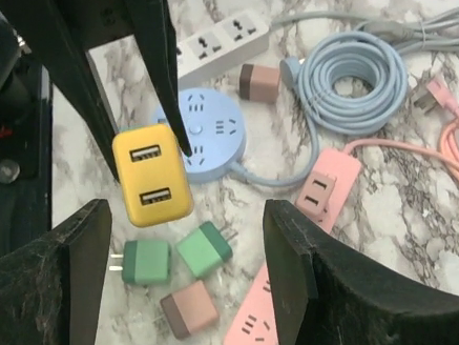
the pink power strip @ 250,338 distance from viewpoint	410 millimeters
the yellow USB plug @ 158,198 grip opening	26 millimeters
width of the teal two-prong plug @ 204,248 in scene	45 millimeters
